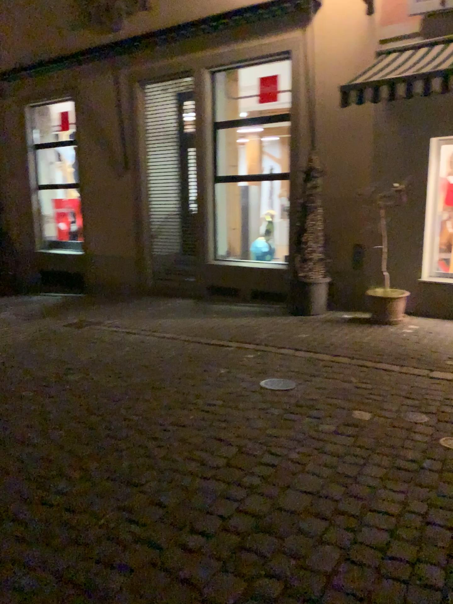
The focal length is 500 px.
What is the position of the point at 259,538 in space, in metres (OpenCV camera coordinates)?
(0.15, 1.04, 2.13)

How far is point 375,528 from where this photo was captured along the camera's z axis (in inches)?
86.8

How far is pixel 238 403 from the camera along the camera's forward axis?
372 centimetres

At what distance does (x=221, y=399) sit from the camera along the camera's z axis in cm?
382

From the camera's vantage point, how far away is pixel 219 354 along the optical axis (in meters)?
4.91

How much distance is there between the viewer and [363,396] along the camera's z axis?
3879 millimetres

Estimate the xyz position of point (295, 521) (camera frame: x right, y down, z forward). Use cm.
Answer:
(31, 102, 225)

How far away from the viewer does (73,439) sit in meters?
3.11

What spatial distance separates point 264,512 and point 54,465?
1.23 meters

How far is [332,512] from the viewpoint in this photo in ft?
7.62

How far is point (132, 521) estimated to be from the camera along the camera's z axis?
2.24 meters

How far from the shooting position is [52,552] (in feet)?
6.69

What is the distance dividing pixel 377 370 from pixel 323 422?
133 centimetres

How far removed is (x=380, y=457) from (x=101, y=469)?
5.19ft

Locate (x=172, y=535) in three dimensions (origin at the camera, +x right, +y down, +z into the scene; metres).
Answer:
(-0.23, 1.03, 2.14)

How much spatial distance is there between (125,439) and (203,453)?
21.0 inches
